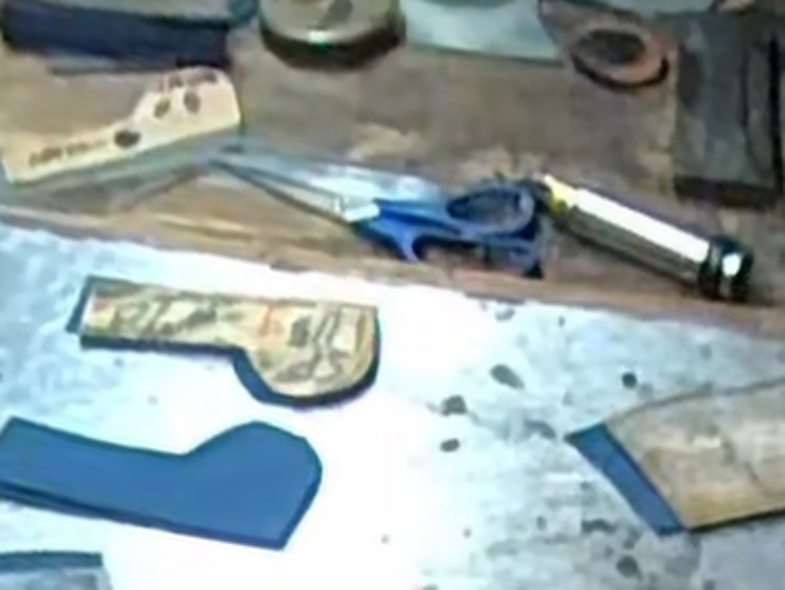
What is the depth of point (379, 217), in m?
0.804
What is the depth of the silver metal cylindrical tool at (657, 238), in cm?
78.6
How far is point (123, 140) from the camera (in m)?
0.855
